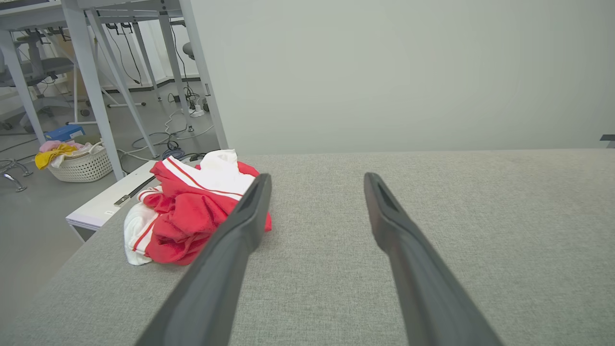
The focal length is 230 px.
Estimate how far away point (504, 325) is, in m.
0.191
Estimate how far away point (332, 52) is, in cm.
58.1
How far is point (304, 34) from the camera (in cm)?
56.4
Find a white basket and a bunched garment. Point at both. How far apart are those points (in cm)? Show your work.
White basket: at (79, 163), depth ≈ 101.6 cm
Bunched garment: at (192, 211), depth ≈ 24.8 cm
Difference across the image ≈ 90.6 cm
Depth difference = 101.6 - 24.8 = 76.8 cm
Distance = √(difference across the image² + depth difference²) = √(90.6² + 76.8²) = 118.8 cm
